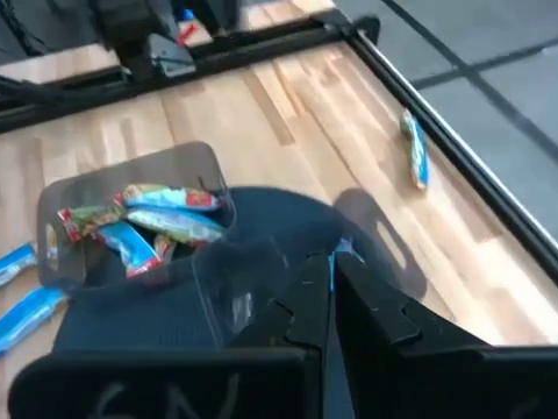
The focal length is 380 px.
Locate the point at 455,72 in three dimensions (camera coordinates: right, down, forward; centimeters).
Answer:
(93.5, -72.5, 194.4)

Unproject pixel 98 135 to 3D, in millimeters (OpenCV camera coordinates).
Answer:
(-273, -112, 592)

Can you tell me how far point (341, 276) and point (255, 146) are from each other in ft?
1.592

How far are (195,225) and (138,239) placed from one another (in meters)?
0.062

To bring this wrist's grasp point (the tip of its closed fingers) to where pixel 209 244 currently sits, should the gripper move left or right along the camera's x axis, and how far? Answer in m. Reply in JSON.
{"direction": "left", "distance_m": 0.085}

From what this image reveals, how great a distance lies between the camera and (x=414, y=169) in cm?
48.8

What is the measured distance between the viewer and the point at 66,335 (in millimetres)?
416

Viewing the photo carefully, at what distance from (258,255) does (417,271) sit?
0.177 meters

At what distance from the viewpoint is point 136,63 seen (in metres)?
0.614

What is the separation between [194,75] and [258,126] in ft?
0.537

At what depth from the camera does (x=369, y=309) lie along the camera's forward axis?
0.071 metres

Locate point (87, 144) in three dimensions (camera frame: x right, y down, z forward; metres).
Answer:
(-0.284, -0.096, 0.581)

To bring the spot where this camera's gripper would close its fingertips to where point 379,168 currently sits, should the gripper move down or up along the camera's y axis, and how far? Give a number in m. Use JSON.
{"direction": "up", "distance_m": 0.075}

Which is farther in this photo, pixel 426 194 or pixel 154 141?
pixel 154 141

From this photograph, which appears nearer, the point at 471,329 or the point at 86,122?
the point at 471,329

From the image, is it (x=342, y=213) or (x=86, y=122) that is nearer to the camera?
(x=342, y=213)

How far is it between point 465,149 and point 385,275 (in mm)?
237

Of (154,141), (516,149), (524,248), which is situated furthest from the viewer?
(516,149)

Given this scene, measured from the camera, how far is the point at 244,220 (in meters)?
0.484

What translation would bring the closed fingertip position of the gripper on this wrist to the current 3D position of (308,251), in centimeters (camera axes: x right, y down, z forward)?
(1.8, 3.2, 33.5)

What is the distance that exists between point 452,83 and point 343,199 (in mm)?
1817

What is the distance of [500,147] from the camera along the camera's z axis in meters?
1.637

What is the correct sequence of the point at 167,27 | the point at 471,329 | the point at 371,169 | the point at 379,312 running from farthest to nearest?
the point at 167,27 > the point at 371,169 > the point at 471,329 > the point at 379,312

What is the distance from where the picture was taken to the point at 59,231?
445 millimetres

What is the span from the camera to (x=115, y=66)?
0.662 m

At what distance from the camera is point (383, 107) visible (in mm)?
589

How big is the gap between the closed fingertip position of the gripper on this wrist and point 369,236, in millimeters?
320
